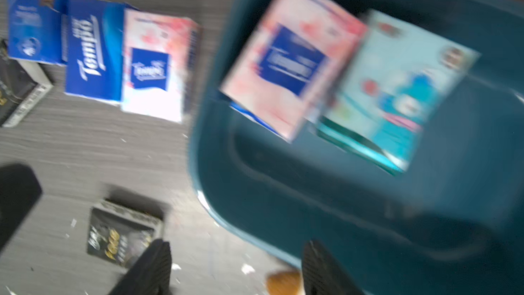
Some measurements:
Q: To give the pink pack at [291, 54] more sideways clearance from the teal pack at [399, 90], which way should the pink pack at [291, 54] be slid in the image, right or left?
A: Left.
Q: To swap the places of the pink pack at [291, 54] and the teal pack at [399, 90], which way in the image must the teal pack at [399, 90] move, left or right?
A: Left.
